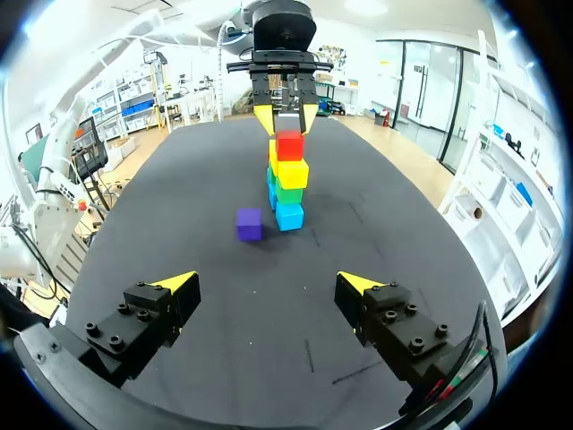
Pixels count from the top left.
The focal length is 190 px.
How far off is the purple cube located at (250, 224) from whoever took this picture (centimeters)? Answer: About 22.6 cm
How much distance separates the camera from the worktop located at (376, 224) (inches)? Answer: About 10.5 in
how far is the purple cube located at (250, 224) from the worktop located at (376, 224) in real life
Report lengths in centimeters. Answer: About 19.4 cm
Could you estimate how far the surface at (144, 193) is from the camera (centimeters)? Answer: About 32.4 cm
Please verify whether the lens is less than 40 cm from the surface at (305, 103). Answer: Yes
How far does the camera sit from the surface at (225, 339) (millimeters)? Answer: About 148 mm
